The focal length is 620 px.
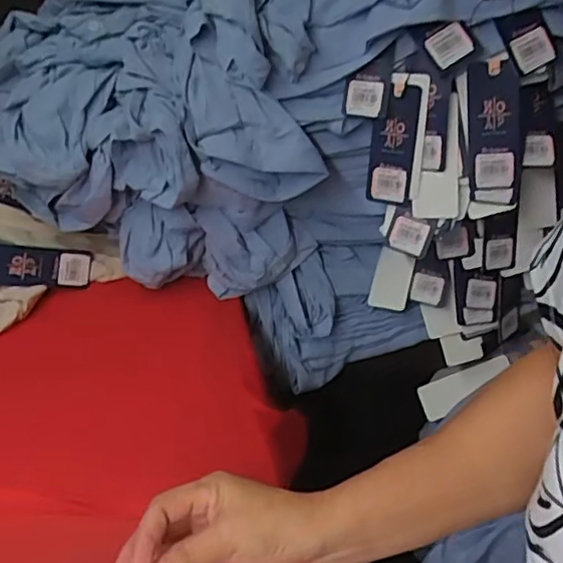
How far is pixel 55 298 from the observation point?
0.681 meters

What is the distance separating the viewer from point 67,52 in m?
0.625

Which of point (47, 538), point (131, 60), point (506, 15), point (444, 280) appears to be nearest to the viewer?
point (47, 538)

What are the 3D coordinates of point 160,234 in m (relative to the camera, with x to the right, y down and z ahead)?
(-0.127, -0.049, 0.647)

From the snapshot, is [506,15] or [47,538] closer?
[47,538]

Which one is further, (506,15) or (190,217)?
(190,217)

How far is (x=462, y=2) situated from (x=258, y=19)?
178 mm

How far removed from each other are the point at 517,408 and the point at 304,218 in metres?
0.362

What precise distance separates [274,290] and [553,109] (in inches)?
13.62

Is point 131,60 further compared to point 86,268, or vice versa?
point 86,268

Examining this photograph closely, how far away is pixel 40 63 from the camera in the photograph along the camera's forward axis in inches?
24.77

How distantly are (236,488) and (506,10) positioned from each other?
45.2 cm

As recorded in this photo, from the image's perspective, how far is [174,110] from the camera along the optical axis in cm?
58.8

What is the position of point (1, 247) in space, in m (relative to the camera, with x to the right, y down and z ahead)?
(-0.298, -0.037, 0.662)

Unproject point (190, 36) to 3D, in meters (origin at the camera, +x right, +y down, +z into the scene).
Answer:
(-0.084, -0.227, 0.567)

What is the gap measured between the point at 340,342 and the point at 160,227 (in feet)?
0.826

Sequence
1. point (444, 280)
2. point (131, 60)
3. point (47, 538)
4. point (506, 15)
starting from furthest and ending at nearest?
point (444, 280) > point (131, 60) > point (506, 15) > point (47, 538)

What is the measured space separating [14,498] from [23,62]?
42.1cm

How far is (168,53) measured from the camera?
59.1cm

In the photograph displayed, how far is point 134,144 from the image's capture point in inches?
23.43

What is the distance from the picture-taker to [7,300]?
2.169 ft

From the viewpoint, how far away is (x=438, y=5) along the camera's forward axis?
1.729 feet

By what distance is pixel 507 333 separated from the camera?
29.32 inches
